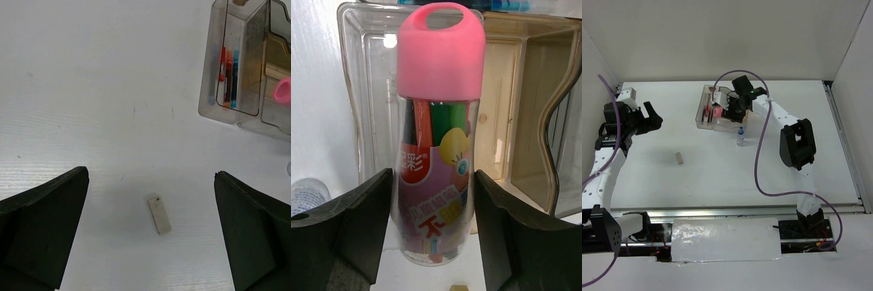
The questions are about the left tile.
gripper tip distance to the beige block at (159, 214) ... 21.9 centimetres.
